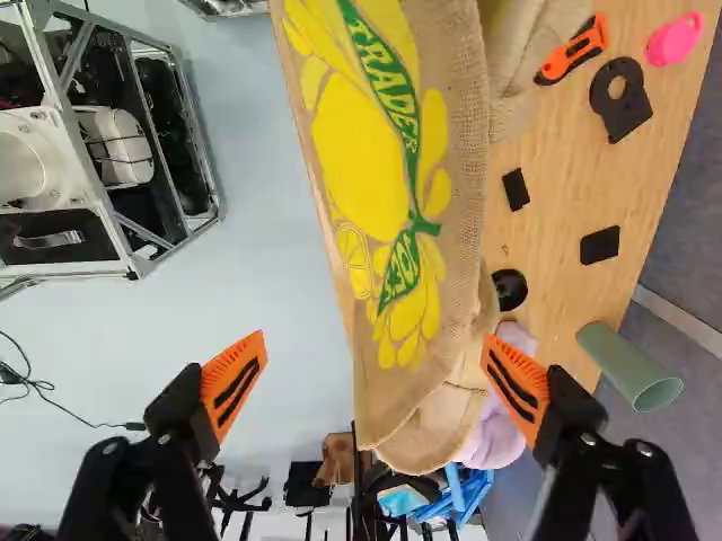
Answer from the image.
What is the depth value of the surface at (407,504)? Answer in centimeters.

Approximately 134.3 centimeters.

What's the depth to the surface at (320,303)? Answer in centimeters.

Approximately 134.2 centimeters.

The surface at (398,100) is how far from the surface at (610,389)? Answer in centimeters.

I get 87.6 centimeters.

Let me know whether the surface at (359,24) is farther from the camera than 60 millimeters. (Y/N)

Y.

